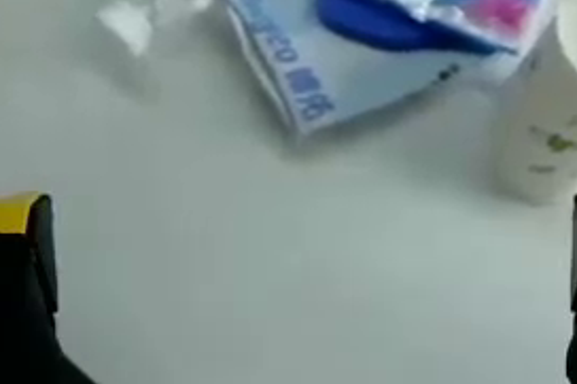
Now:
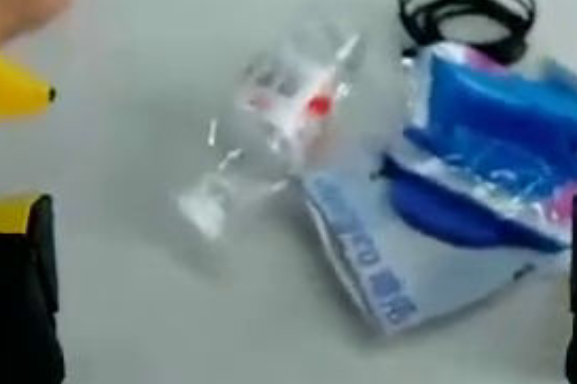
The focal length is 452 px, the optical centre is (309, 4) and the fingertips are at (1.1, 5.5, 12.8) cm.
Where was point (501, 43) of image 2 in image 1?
out of view
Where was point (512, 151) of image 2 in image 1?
out of view
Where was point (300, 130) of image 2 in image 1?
out of view
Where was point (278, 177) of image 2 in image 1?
out of view
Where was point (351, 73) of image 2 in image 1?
out of view
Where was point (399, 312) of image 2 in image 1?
[317, 109]
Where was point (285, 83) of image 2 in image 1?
out of view
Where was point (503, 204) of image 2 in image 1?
[424, 5]
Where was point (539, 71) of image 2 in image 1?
out of view
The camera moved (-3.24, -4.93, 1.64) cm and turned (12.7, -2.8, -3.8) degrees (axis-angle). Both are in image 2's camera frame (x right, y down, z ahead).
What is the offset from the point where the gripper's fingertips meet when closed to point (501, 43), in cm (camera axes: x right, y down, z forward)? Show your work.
Same point in image 1: out of view, so can't triangulate
Depth by eye ≈ 31.2 cm
Right of the camera ≈ 14.2 cm
Down from the camera ≈ 2.9 cm
From the fingertips = (right, down, depth) - fingertips = (14.2, 2.9, 31.2) - (1.1, 5.5, 12.8) = (13.1, -2.6, 18.4) cm
Between the fingers? no
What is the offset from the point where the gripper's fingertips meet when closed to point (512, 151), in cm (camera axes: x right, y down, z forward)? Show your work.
Same point in image 1: out of view, so can't triangulate
Depth by eye ≈ 22.1 cm
Right of the camera ≈ 11.1 cm
Down from the camera ≈ 8.1 cm
From the fingertips = (right, down, depth) - fingertips = (11.1, 8.1, 22.1) - (1.1, 5.5, 12.8) = (10.0, 2.6, 9.3) cm
Between the fingers? no
